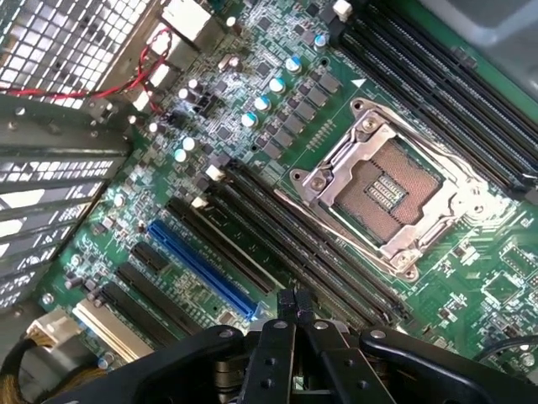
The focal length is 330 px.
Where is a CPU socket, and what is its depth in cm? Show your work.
Position in the image: (387, 187)
Edges: (338, 143), (442, 234)
Apparent size = √((442 − 338)² + (234 − 143)²) = 138 px
Real size ≈ 8.2 cm
Depth = focal length × real size / apparent size = 330 × 8.2 / 138 = 19.6 cm
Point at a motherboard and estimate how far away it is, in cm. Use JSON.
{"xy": [350, 162], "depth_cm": 19.4}
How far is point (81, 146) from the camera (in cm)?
18.0
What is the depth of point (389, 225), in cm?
20.1
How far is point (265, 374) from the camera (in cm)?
8.0
